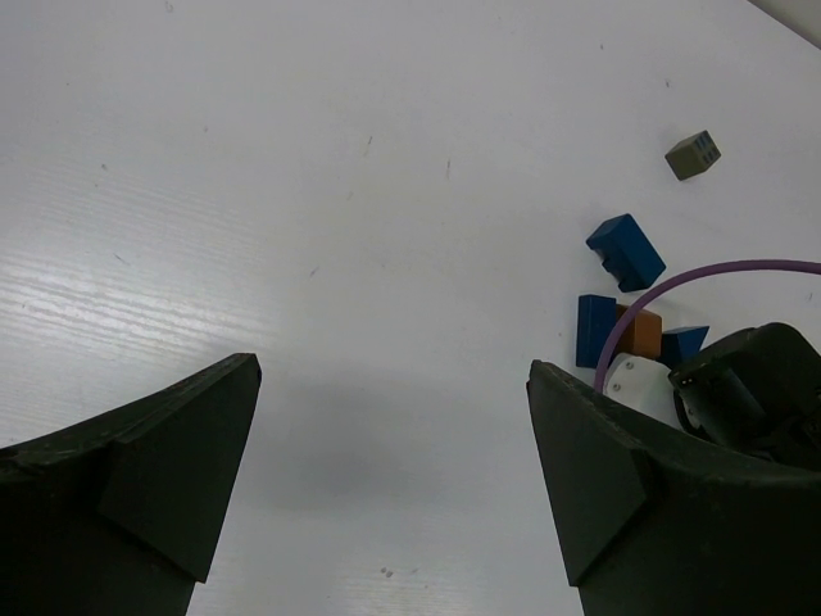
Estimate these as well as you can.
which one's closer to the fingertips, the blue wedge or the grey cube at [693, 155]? The blue wedge.
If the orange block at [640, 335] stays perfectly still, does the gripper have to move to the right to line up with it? Yep.
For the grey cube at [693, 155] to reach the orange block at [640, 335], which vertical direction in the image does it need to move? Down.
